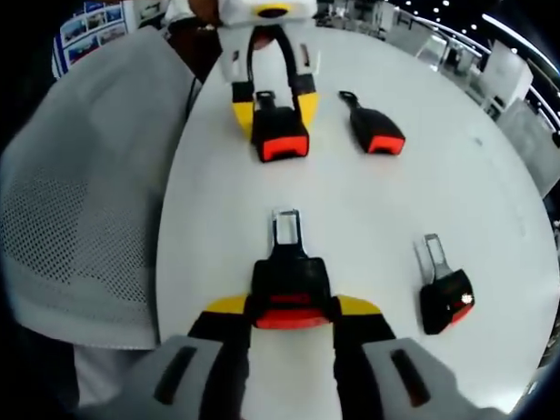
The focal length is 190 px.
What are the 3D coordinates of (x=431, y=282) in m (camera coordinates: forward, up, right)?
(0.121, -0.063, 0.133)

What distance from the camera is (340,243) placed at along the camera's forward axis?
0.14 meters

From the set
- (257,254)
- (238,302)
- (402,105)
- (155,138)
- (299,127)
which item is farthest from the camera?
(402,105)

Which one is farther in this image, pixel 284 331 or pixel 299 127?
pixel 299 127

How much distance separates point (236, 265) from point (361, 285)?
9.5cm

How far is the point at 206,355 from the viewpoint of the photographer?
5.0 centimetres

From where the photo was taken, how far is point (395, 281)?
126 millimetres

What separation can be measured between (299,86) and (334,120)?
80 millimetres

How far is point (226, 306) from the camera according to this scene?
86 mm

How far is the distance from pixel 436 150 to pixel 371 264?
0.734 ft

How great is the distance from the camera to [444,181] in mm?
178

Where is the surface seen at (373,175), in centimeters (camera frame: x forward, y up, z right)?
(17.8, 3.5, 9.5)

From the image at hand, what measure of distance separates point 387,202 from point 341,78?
0.30 meters

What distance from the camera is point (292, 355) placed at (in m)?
0.10

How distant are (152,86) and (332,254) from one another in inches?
12.31

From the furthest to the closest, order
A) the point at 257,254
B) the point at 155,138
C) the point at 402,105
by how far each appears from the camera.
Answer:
the point at 402,105 → the point at 155,138 → the point at 257,254

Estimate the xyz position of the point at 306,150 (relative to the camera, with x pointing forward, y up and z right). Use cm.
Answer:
(18.0, 5.8, 2.6)

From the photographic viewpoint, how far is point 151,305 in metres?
0.12

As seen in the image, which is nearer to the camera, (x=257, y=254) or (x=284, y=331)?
(x=284, y=331)

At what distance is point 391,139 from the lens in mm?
174

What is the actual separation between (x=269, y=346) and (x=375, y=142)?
0.21 m

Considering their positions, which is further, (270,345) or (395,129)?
(395,129)

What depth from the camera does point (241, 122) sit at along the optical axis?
0.18 meters
